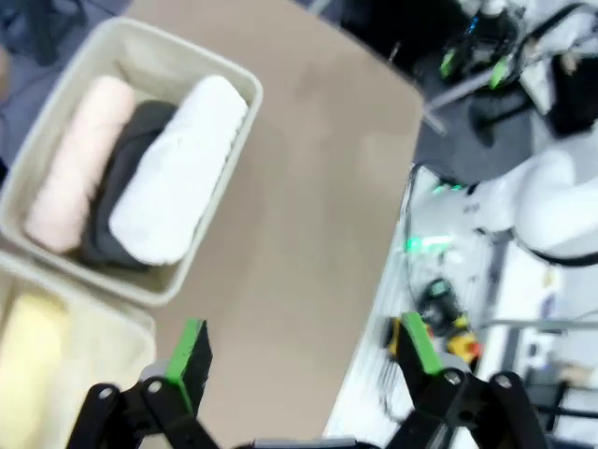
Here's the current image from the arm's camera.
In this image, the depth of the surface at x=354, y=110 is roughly 597 millimetres.
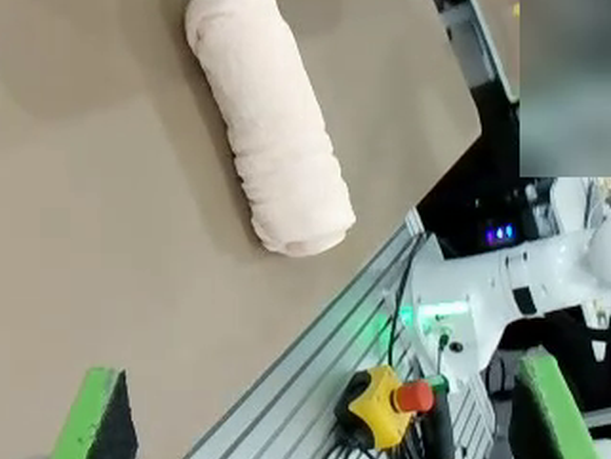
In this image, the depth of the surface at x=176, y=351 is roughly 430 millimetres.
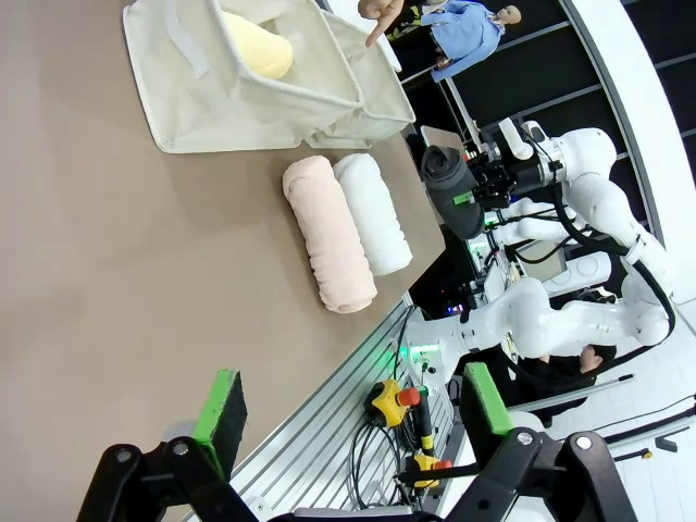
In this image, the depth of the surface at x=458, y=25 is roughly 2761 millimetres.
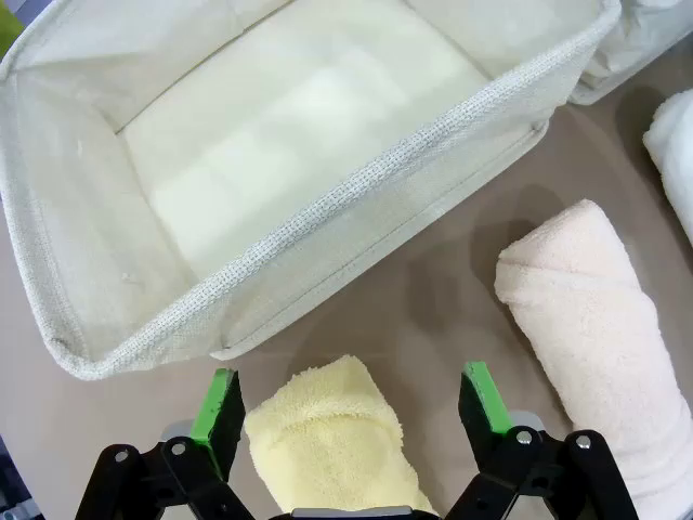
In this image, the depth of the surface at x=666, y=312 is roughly 215 millimetres.
